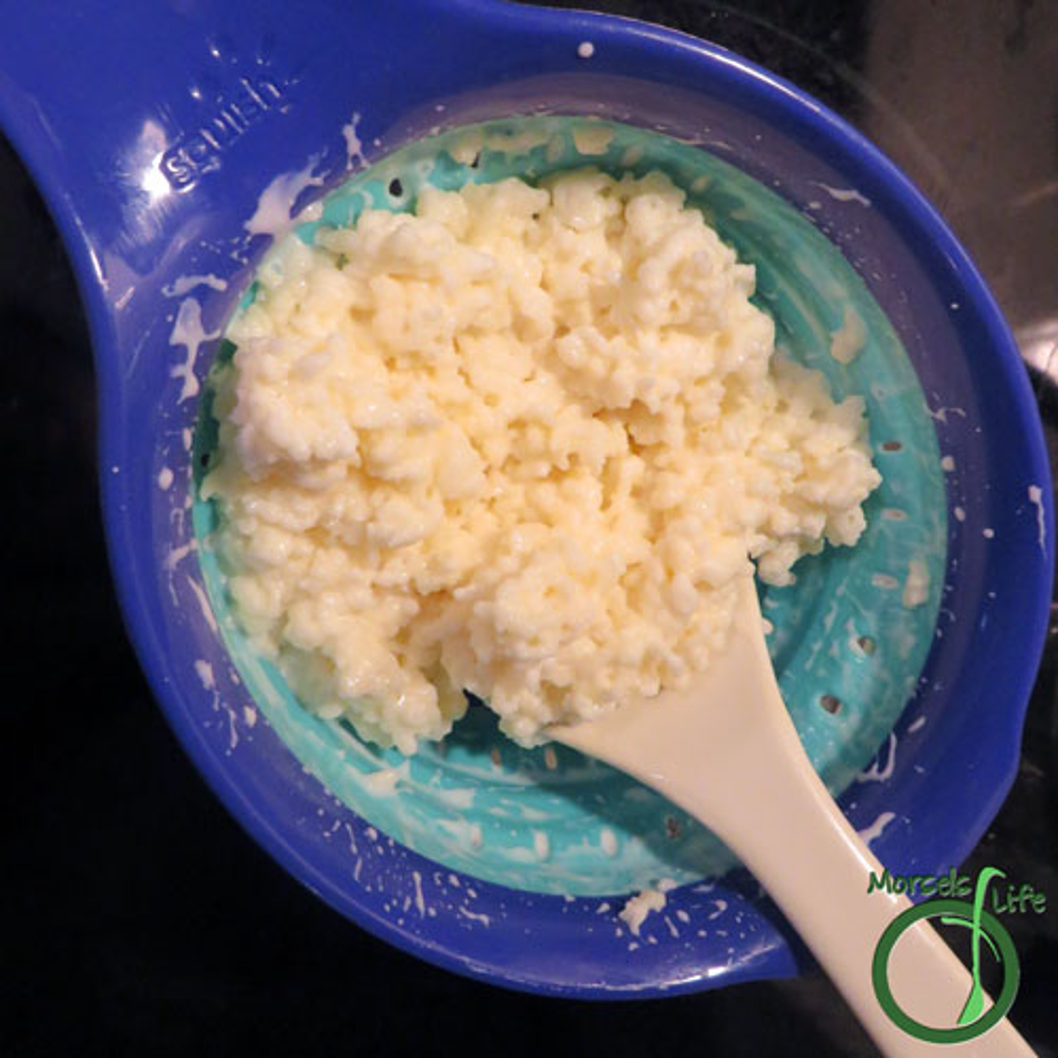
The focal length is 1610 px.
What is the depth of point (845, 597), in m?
0.325
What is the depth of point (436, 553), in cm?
28.8
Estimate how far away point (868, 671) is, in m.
0.322
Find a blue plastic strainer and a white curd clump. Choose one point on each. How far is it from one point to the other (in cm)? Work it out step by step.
Blue plastic strainer: at (811, 618), depth ~ 32.8 cm
White curd clump: at (515, 455), depth ~ 29.2 cm
Difference in the image plane ~ 6.8 cm
Depth difference = 32.8 - 29.2 = 3.6 cm
Total distance = sqrt(difference in the image plane**2 + depth difference**2) = sqrt(6.8**2 + 3.6**2) = 7.7 cm
